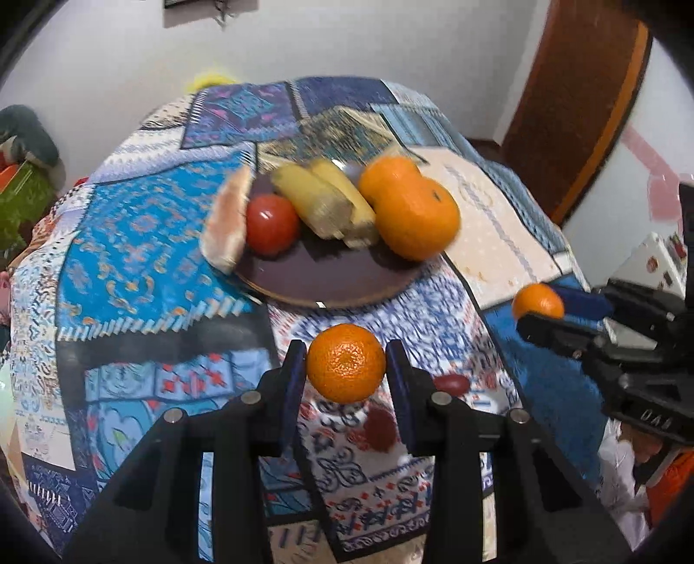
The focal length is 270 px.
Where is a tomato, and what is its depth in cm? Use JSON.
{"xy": [271, 214], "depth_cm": 19.2}
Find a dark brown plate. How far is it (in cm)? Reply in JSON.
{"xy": [319, 273], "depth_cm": 21.2}
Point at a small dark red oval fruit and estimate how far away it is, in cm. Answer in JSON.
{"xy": [379, 425], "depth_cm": 15.1}
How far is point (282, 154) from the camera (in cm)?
33.9
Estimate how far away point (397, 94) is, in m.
0.469
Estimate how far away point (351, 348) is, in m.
0.111
